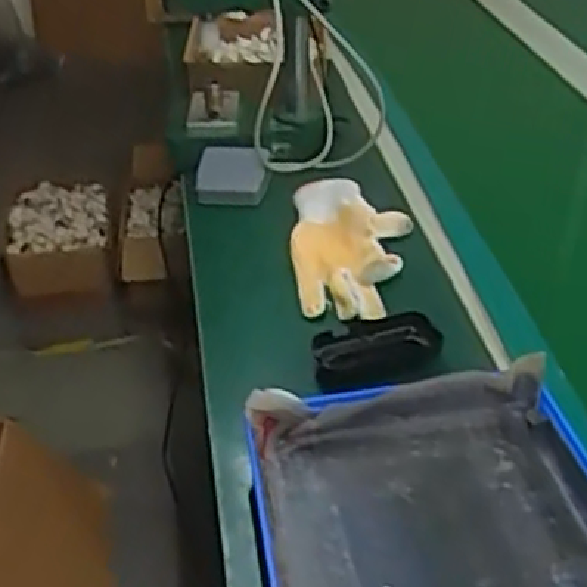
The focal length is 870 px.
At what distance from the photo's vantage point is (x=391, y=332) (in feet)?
2.519

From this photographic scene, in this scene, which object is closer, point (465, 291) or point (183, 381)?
point (465, 291)

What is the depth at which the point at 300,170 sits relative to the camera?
1033 mm

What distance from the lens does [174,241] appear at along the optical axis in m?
1.987

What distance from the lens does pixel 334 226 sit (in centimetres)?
93.4

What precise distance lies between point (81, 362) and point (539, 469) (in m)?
1.449

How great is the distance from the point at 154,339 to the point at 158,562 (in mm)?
594

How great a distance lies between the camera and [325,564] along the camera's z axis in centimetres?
58.6

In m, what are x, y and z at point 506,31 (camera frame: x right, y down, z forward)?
(0.365, -0.449, 1.452)

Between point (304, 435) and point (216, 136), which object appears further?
point (216, 136)

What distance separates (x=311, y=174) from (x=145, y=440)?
0.831 metres

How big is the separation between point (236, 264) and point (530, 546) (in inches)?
17.79

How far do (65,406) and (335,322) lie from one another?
3.738 feet

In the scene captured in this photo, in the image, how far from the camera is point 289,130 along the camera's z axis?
1.086m

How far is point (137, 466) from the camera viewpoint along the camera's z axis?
1621 mm

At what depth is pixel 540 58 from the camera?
135.1 centimetres

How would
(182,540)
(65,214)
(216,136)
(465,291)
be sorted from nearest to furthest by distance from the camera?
(465,291)
(216,136)
(182,540)
(65,214)

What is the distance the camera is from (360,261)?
882 mm

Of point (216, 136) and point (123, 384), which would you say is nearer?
point (216, 136)

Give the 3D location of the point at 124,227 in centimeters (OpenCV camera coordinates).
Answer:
(-40.0, -15.7, 208.7)

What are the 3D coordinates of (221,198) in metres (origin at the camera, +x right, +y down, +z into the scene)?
(-0.081, -0.109, 0.996)

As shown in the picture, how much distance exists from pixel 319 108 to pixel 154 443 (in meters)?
0.806

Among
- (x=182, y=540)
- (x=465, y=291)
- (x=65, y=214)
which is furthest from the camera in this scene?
(x=65, y=214)
